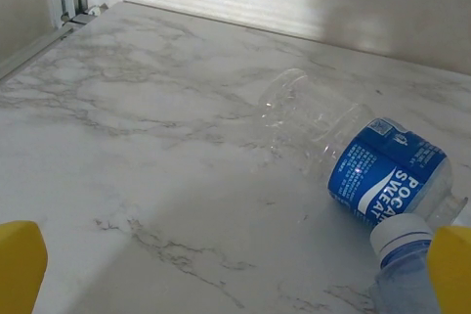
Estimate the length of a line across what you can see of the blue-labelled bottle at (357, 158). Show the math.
True size ~ 5.9 cm
Endpoints: (334, 198), (382, 117)
Apparent size = sqrt((382 - 334)**2 + (198 - 117)**2) = 94 px
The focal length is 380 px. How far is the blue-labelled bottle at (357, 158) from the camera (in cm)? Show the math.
Distance from the camera = focal length * true size / apparent size = 380 * 5.9 / 94 = 23.9 cm
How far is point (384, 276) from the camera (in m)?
0.185
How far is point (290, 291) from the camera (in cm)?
20.9
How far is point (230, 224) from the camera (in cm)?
23.9
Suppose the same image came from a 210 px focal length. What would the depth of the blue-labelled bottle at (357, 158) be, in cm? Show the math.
Distance from the camera = focal length * true size / apparent size = 210 * 5.9 / 94 = 13.2 cm
